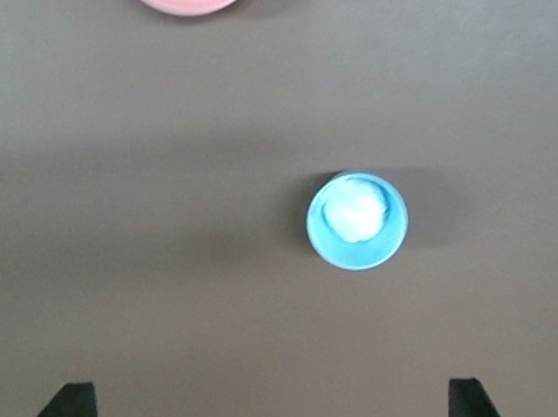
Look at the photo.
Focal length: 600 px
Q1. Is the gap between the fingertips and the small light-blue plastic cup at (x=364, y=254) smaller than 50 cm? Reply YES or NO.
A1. YES

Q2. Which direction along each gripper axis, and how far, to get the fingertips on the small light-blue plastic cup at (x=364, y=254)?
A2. 5.7 cm to the right, 5.2 cm down, 34.7 cm forward

